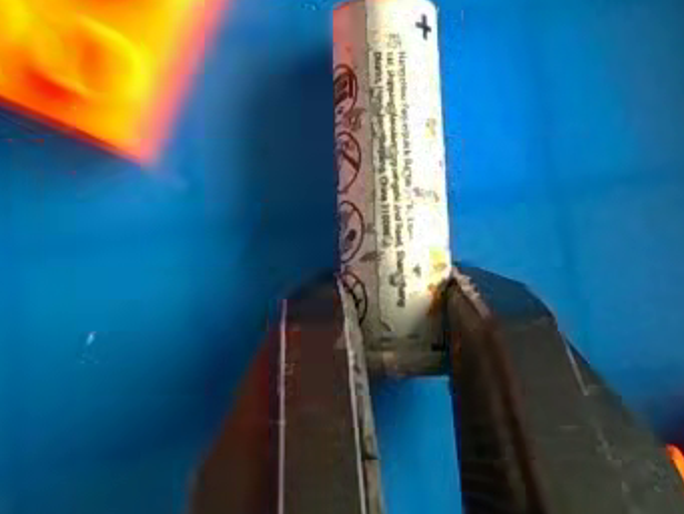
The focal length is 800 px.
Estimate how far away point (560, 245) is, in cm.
11.1
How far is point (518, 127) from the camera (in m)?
0.113
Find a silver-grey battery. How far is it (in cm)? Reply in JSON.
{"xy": [390, 205], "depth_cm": 9.4}
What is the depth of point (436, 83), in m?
0.100
